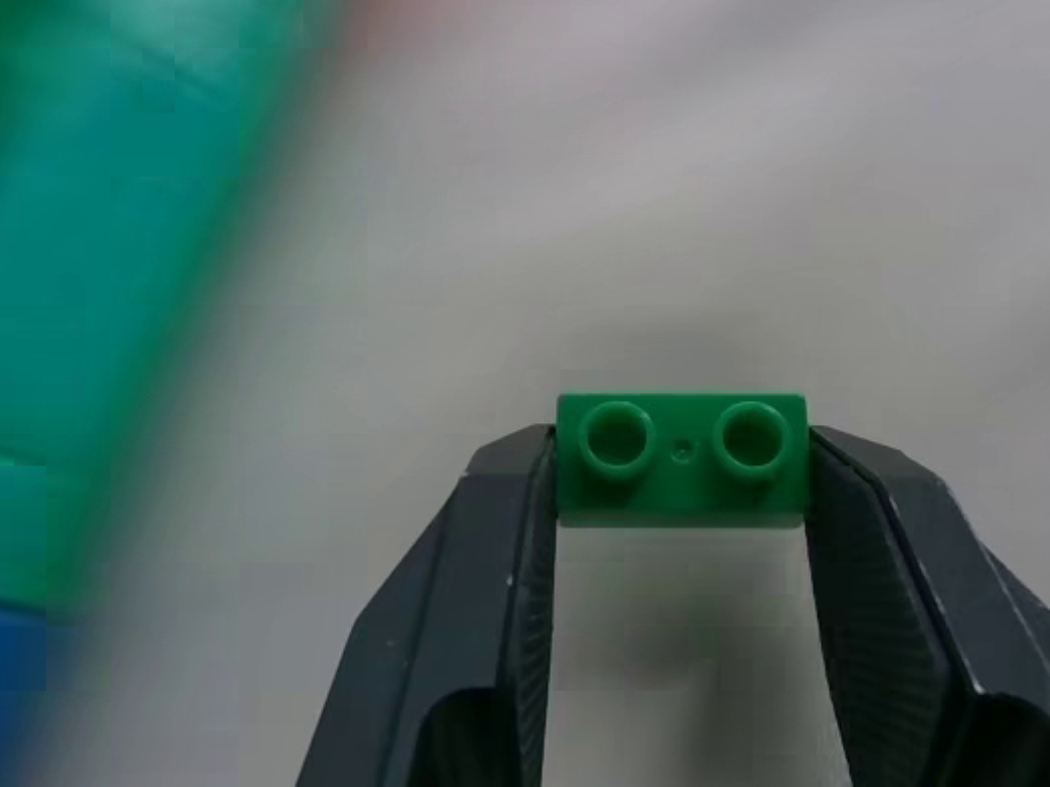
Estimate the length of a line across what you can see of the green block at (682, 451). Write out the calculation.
Actual size ≈ 1.6 cm
Edge pixels: (682, 394), (682, 527)
Size in pixels = 527 - 394 = 133 px
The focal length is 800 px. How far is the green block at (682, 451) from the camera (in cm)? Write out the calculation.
Depth = focal length * actual size / size in pixels = 800 * 1.6 / 133 = 9.6 cm
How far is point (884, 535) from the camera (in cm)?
7.1
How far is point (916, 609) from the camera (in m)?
0.07
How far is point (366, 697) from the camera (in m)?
0.06
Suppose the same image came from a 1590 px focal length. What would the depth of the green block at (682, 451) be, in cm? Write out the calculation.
Depth = focal length * actual size / size in pixels = 1590 * 1.6 / 133 = 19.1 cm
